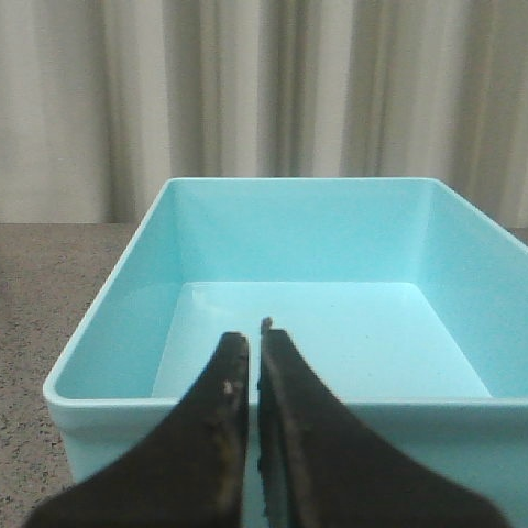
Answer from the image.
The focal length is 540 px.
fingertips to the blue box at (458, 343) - 32.4cm
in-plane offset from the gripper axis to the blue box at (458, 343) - 15.5cm right, then 13.8cm down
